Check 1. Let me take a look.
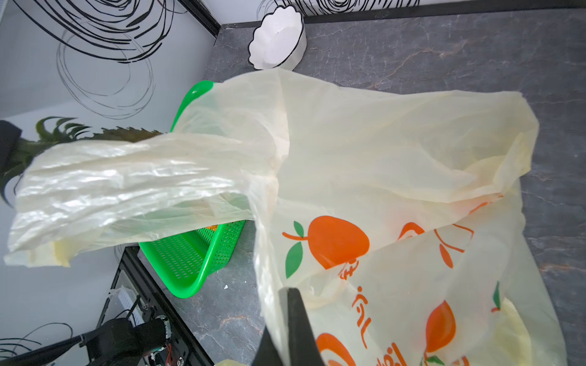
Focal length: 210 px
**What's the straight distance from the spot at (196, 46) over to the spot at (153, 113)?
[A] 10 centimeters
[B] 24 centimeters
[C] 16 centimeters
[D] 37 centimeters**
[B] 24 centimeters

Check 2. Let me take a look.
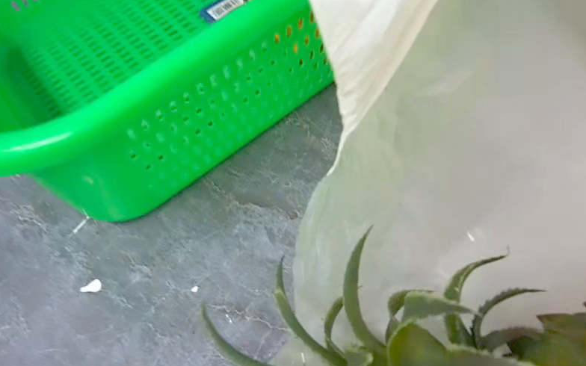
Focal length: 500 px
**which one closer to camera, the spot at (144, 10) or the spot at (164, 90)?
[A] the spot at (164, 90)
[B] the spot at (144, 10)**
[A] the spot at (164, 90)

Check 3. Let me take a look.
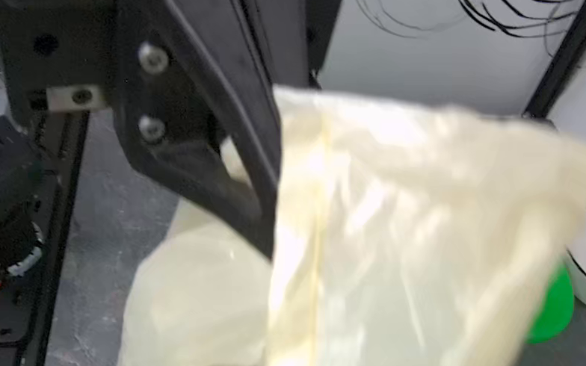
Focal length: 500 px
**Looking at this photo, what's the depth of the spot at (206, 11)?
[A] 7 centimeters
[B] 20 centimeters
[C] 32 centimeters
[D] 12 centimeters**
[D] 12 centimeters

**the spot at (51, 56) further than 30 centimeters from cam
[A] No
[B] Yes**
[A] No

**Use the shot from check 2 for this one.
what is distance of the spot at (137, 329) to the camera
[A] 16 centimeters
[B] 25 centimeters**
[B] 25 centimeters

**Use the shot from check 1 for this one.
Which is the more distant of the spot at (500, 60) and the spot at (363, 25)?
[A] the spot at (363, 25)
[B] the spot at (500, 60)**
[A] the spot at (363, 25)

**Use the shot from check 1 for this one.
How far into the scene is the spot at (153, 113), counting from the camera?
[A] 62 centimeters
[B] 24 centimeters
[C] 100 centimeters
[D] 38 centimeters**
[A] 62 centimeters

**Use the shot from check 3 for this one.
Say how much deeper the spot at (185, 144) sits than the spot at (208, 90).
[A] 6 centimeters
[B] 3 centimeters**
[B] 3 centimeters

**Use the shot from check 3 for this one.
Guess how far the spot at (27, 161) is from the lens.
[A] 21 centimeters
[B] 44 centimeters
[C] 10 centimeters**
[B] 44 centimeters

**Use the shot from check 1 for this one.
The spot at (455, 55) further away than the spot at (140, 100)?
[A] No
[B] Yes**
[A] No

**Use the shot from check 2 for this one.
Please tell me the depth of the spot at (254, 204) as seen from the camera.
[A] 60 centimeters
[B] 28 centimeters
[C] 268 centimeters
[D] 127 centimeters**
[B] 28 centimeters

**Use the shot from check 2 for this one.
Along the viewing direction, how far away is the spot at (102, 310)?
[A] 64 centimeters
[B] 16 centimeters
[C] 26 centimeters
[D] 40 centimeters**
[C] 26 centimeters

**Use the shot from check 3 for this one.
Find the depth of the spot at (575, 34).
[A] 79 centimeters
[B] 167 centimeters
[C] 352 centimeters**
[A] 79 centimeters

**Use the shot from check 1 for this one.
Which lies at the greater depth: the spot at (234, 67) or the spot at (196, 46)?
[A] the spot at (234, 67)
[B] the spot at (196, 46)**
[B] the spot at (196, 46)

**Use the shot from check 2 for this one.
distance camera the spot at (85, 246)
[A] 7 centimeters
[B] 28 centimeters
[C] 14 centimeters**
[B] 28 centimeters

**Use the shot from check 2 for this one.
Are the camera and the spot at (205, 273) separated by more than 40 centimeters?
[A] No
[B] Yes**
[A] No

